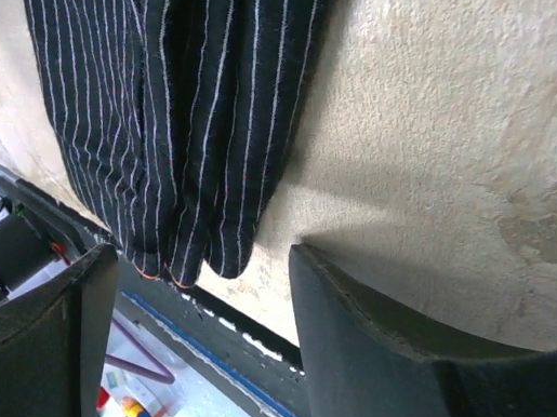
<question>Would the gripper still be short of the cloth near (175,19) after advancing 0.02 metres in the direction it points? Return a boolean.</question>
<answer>False</answer>
